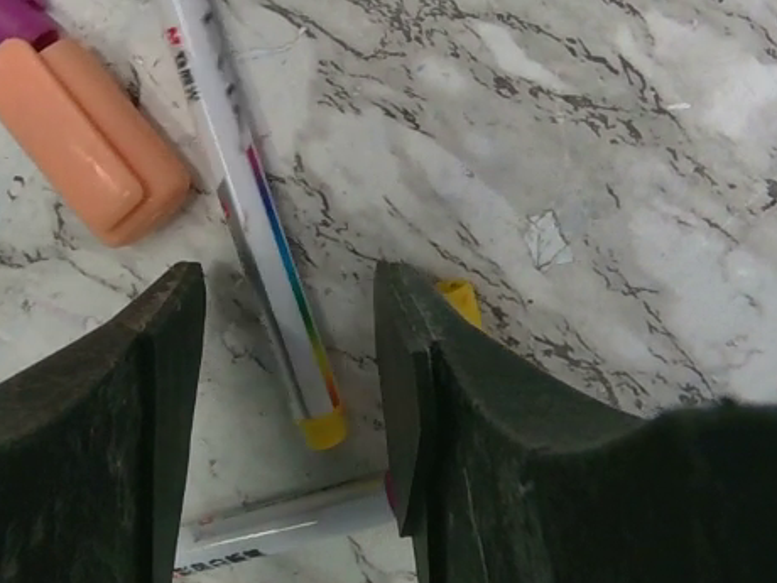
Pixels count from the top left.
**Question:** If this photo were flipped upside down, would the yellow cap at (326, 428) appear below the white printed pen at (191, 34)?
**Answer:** No

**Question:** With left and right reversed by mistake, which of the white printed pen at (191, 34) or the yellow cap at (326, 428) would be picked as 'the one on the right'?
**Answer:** The white printed pen

